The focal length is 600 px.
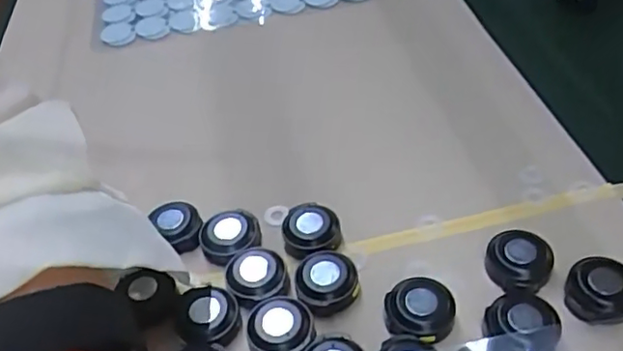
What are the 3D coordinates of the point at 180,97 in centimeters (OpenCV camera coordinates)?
(-14.1, -8.4, 64.4)

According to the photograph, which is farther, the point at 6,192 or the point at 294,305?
the point at 294,305

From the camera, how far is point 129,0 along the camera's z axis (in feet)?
1.681

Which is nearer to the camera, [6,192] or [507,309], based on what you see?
[6,192]

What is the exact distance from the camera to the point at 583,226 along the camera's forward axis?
1.007ft

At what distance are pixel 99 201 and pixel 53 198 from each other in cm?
1.9

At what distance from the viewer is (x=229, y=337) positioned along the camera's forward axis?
0.264 m

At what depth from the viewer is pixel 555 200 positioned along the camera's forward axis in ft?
1.017

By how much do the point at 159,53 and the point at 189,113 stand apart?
4.08 inches

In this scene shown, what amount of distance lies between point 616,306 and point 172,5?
39.6 cm

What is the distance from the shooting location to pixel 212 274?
29.2cm

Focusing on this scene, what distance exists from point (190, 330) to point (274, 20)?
30.3 centimetres

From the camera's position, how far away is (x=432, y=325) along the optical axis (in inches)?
10.05

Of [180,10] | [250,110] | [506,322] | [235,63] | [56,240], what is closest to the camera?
[56,240]

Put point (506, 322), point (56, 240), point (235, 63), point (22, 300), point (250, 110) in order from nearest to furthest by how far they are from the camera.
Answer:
point (22, 300) → point (56, 240) → point (506, 322) → point (235, 63) → point (250, 110)

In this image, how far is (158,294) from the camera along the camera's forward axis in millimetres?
281

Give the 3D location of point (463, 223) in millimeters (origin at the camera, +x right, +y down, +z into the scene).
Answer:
(77, 24, 304)

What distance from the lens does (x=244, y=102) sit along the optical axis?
0.641m

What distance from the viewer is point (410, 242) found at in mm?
303

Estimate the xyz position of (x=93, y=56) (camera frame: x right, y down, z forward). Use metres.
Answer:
(-0.224, -0.122, 0.615)

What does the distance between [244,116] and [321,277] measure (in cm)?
41.4

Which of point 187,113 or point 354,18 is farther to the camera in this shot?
point 187,113

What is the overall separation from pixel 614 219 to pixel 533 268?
70mm
